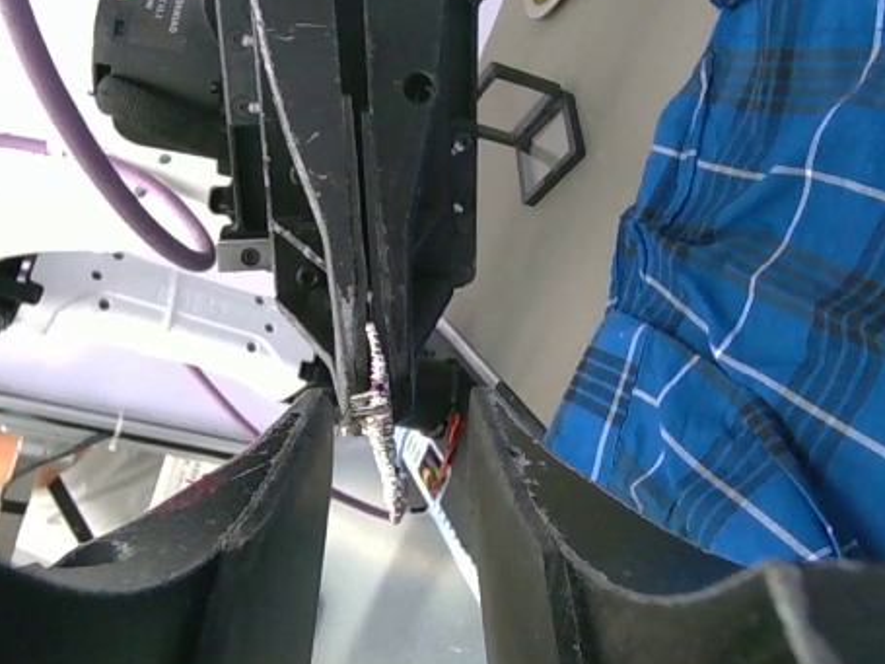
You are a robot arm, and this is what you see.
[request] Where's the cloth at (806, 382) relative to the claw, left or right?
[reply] right
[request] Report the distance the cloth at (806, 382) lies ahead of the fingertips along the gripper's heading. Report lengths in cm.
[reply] 11.3
